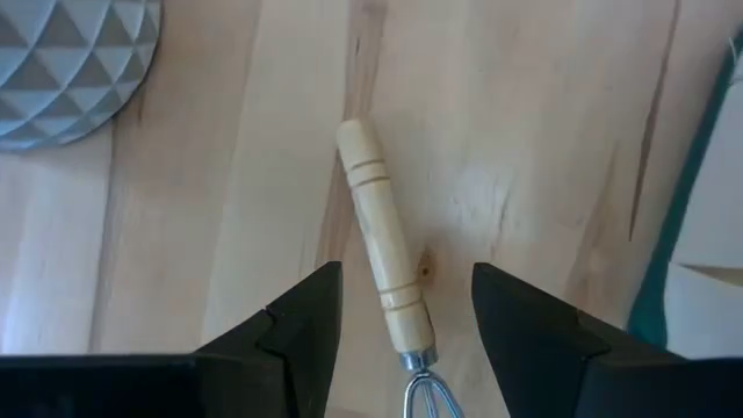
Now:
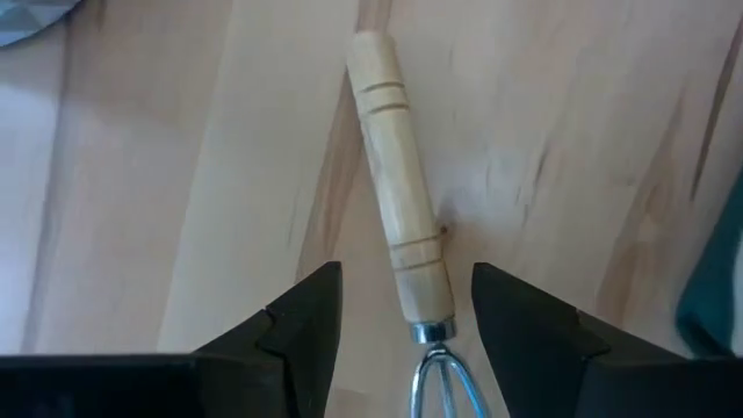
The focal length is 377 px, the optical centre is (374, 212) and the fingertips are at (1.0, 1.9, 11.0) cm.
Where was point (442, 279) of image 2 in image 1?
[423, 316]
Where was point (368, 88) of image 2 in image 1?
[355, 166]
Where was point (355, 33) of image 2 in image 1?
[343, 121]
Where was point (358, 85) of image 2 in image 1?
[347, 163]
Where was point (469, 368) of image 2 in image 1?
[449, 389]
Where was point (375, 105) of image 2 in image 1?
[361, 179]
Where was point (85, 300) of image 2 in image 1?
[134, 332]
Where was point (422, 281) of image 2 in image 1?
[406, 319]
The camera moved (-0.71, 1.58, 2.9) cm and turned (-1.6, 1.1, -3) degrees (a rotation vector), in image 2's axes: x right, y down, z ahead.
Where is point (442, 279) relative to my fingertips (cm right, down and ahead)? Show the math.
Same point in image 1: (423, 316)
Lens distortion: small
Corrected for the turn = (423, 316) rotated by (1.6, -1.1, 3) degrees = (410, 307)
Shift in x = 410 − 442 = -32 px
Pixels from centre = 410 − 374 = 36 px
Depth = (focal length × move right − pixels from centre × move ahead) / shift = (377 × (-0.71) − 36 × 2.9) / (-32) = (-267.67 − 104.4) / (-32) = -372.07 / (-32) = 11.6 cm
Right of the camera = (x − centre x) × depth / focal length = (442 − 374) × 11.6 / 377 = 2.1 cm
Down from the camera = (y − centre y) × depth / focal length = (279 − 212) × 11.6 / 377 = 2.1 cm
From the fingertips = (right, down, depth) − fingertips = (2.1, 2.1, 11.6) − (1.0, 1.9, 11.0) = (1.1, 0.2, 0.6) cm
Would the fingertips close on that exact spot? maybe
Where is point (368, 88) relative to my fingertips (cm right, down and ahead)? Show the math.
Same point in image 1: (355, 166)
Lens distortion: small
Corrected for the turn = (355, 166) rotated by (1.6, -1.1, 3) degrees = (350, 154)
Shift in y = 154 − 88 = 66 px
Pixels from centre = 154 − 212 = -58 px
Depth = (focal length × move down − pixels from centre × move ahead) / shift = (377 × 1.58 − (-58) × 2.9) / 66 = (595.66 − (-168.2)) / 66 = 763.86 / 66 = 11.6 cm
Right of the camera = (x − centre x) × depth / focal length = (368 − 374) × 11.6 / 377 = -0.2 cm
Down from the camera = (y − centre y) × depth / focal length = (88 − 212) × 11.6 / 377 = -3.8 cm
From the fingertips = (right, down, depth) − fingertips = (-0.2, -3.8, 11.6) − (1.0, 1.9, 11.0) = (-1.2, -5.7, 0.6) cm
Would the fingertips close on that exact spot? no
